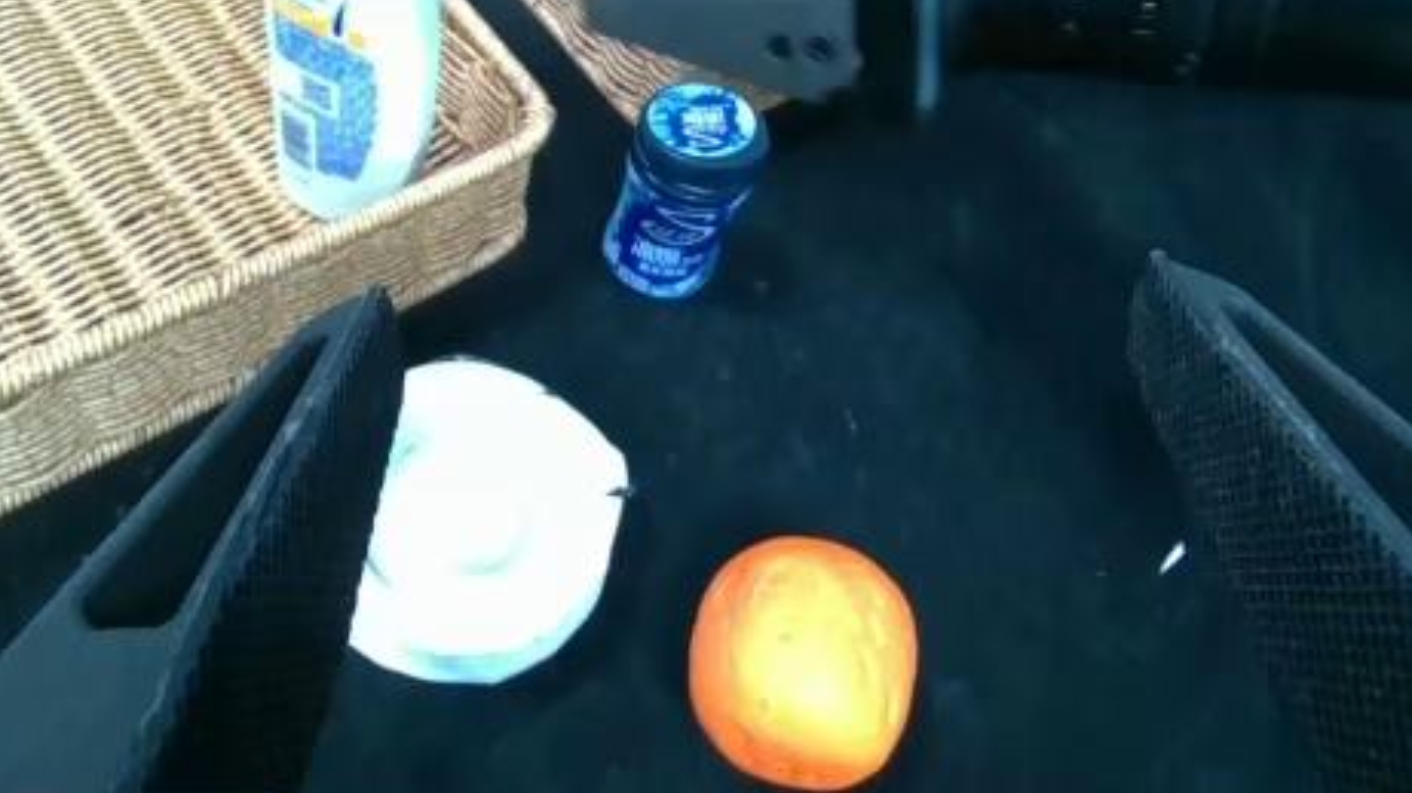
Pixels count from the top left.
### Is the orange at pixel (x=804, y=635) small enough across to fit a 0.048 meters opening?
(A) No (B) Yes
(A)

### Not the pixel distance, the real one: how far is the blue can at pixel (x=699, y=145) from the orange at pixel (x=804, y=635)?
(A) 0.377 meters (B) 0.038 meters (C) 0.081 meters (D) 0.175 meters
(D)

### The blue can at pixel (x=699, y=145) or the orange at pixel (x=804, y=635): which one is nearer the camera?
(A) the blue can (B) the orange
(B)

